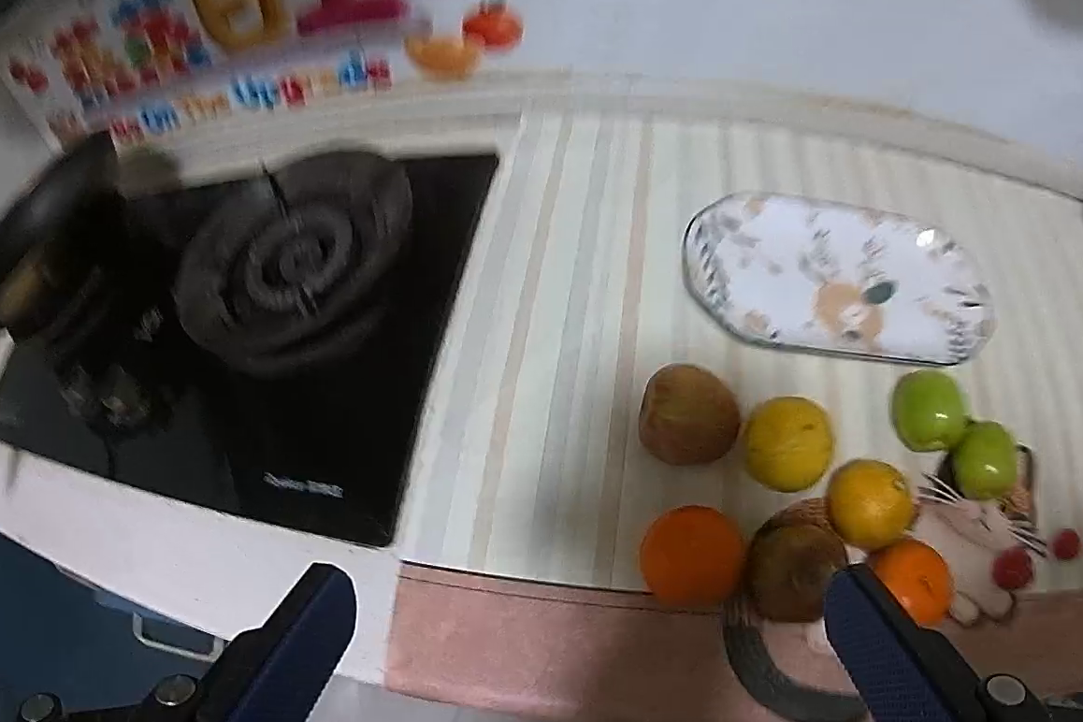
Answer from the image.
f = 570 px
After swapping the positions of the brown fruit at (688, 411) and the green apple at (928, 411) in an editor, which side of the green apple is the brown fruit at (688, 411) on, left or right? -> Right
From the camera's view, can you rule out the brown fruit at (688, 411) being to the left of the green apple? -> No
